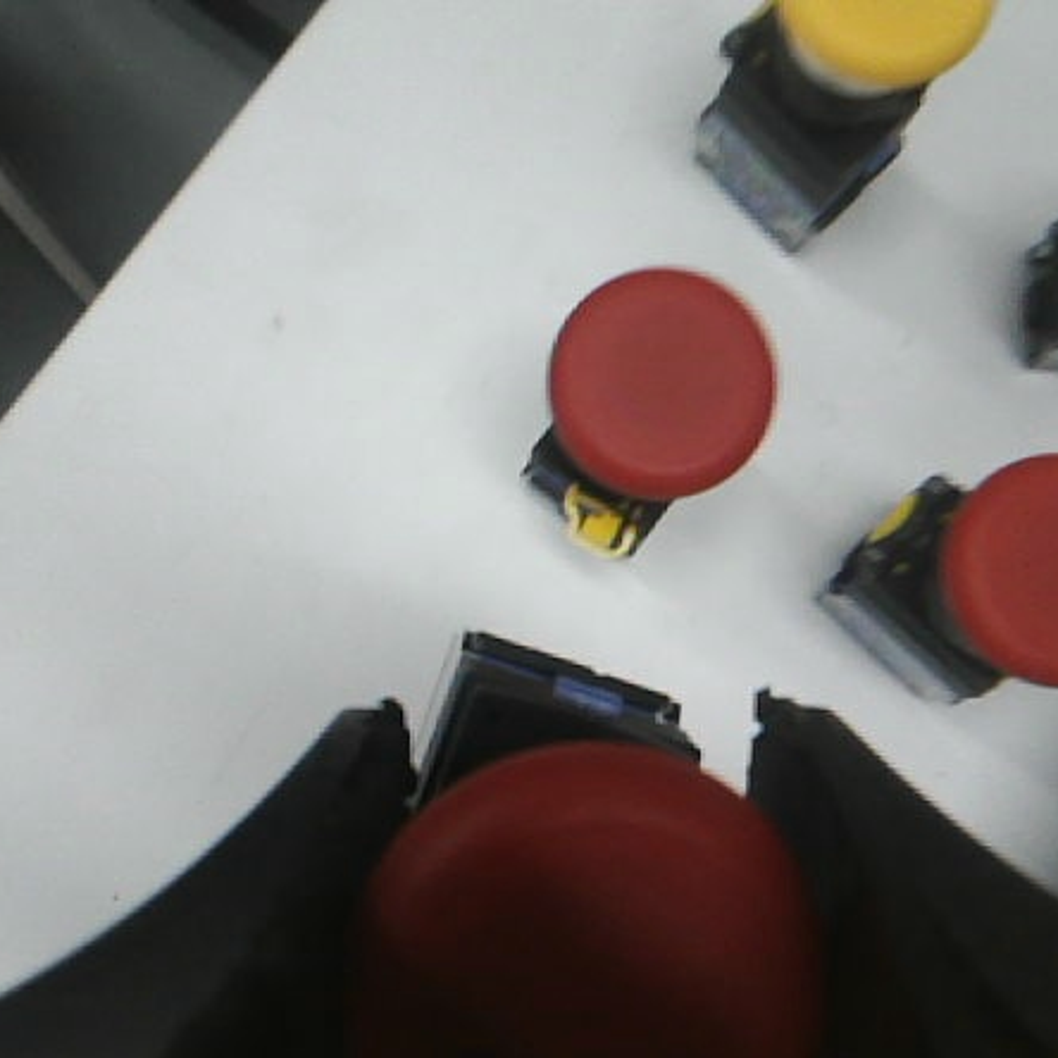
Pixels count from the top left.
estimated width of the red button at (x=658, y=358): 1.4 in.
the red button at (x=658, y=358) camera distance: 7.5 in.
